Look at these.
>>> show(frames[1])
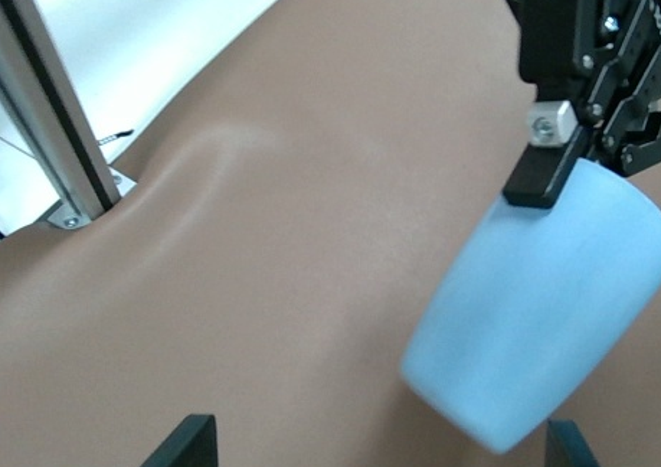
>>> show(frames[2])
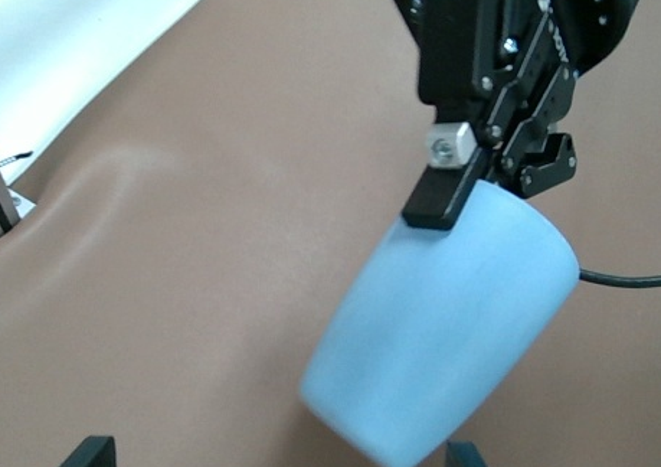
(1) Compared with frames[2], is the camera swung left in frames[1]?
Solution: yes
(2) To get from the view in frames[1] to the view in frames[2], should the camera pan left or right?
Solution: right
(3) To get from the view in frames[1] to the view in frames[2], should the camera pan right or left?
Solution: right
